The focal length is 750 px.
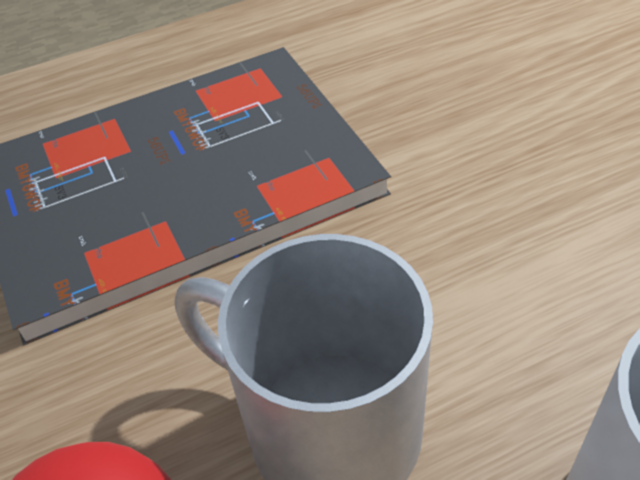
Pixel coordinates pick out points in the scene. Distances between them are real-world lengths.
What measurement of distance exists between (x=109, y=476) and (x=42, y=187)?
229 mm

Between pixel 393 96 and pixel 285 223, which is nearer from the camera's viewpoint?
pixel 285 223

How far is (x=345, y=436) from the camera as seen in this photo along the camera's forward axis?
267 mm

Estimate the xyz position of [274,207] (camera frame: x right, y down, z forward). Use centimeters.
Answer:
(-2.6, -1.8, 42.1)

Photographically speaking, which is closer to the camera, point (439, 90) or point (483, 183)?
point (483, 183)

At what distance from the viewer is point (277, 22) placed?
0.570m

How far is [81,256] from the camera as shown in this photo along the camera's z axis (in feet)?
1.332

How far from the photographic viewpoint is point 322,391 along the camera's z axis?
0.355 m

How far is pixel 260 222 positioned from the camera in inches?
16.31

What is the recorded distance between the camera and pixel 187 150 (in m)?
0.457

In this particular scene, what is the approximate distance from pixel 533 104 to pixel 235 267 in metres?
0.226

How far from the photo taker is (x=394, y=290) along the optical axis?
30.7 centimetres

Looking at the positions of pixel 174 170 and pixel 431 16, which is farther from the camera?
pixel 431 16

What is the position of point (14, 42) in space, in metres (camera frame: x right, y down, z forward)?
(-0.768, -0.496, 1.880)

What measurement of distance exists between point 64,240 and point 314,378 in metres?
0.163

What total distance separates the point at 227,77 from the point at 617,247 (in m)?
0.269

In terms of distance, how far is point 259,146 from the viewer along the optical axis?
456 mm

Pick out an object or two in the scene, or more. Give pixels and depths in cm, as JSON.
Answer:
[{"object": "mug", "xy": [322, 351], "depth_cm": 36.4}]
